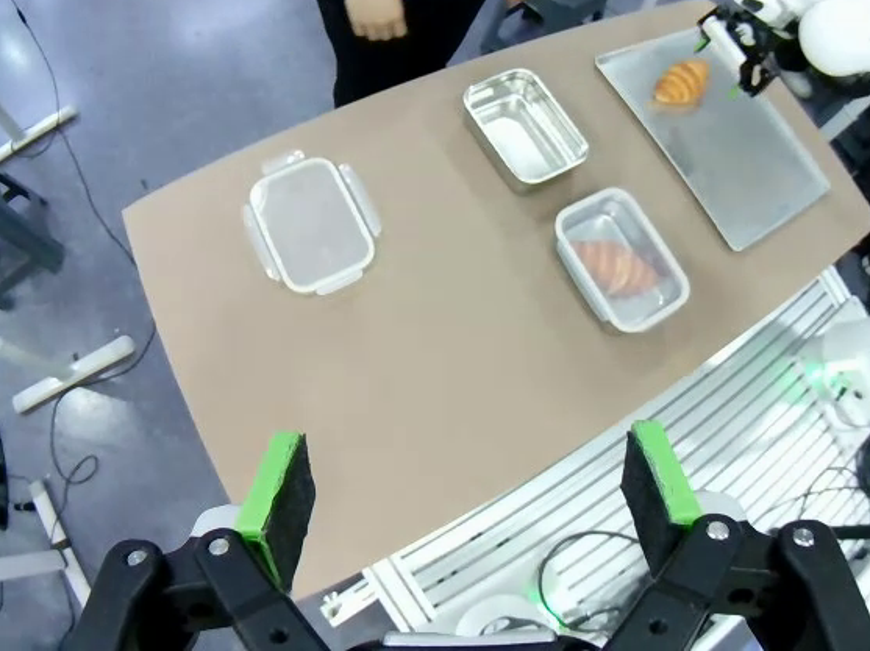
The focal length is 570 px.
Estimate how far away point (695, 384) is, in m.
0.89
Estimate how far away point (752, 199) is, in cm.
87.1
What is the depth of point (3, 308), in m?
1.48
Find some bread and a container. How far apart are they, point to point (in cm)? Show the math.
Bread: pixel (616, 269), depth ~ 78.4 cm
Container: pixel (525, 131), depth ~ 85.4 cm
Difference in the image plane ~ 24.7 cm
Depth difference = 85.4 - 78.4 = 7.0 cm
Total distance = sqrt(difference in the image plane**2 + depth difference**2) = sqrt(24.7**2 + 7.0**2) = 25.7 cm
